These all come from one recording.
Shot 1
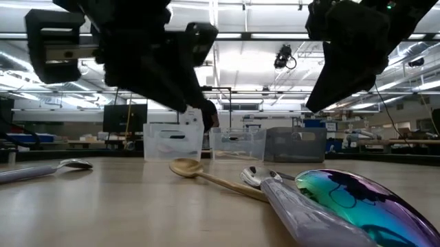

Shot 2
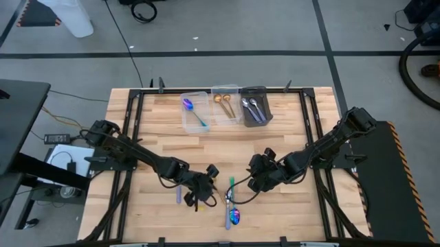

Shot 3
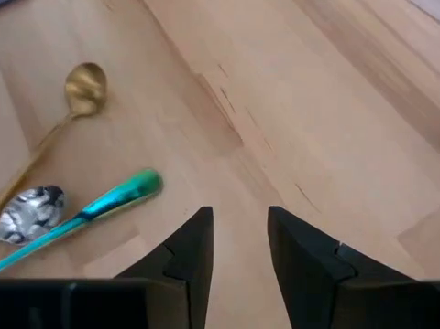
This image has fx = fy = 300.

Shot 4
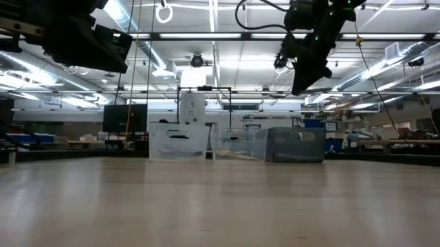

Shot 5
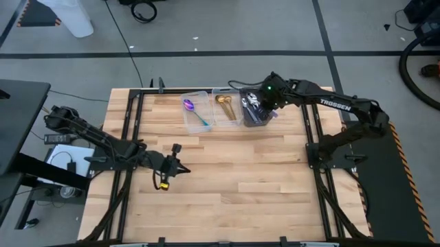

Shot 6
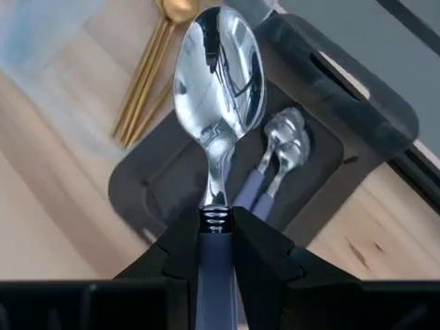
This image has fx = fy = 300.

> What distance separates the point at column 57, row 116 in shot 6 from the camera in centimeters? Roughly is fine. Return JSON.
{"value_cm": 28}
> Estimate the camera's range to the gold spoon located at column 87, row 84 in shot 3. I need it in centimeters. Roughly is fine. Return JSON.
{"value_cm": 22}
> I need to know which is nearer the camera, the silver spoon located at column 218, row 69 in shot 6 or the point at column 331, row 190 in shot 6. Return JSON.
{"value": "silver spoon located at column 218, row 69 in shot 6"}
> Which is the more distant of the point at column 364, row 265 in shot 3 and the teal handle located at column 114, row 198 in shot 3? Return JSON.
{"value": "teal handle located at column 114, row 198 in shot 3"}
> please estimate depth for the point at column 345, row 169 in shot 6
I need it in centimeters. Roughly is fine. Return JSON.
{"value_cm": 30}
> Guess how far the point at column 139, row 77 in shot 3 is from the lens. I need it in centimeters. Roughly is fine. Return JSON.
{"value_cm": 24}
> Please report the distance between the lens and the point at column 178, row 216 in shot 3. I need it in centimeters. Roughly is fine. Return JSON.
{"value_cm": 20}
